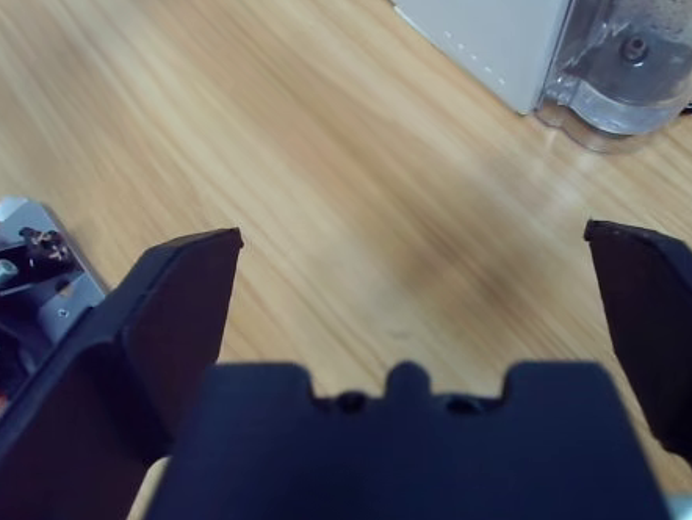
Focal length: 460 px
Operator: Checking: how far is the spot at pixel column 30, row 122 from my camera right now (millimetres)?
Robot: 367
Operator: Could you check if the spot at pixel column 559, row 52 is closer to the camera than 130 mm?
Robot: no
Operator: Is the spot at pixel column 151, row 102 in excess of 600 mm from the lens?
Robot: no
